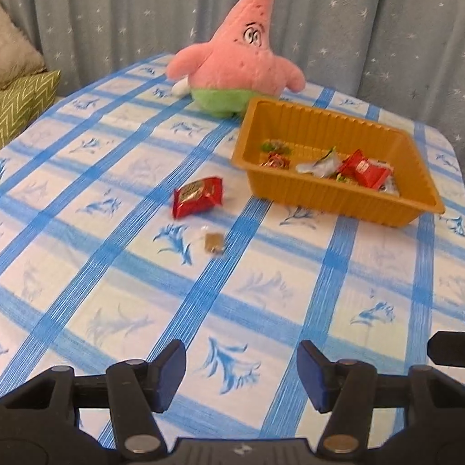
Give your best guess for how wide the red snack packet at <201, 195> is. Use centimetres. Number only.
4
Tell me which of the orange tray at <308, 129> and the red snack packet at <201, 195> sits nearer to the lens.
red snack packet
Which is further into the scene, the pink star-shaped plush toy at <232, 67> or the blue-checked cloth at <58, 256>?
pink star-shaped plush toy
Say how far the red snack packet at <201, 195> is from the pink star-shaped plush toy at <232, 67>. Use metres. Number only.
0.25
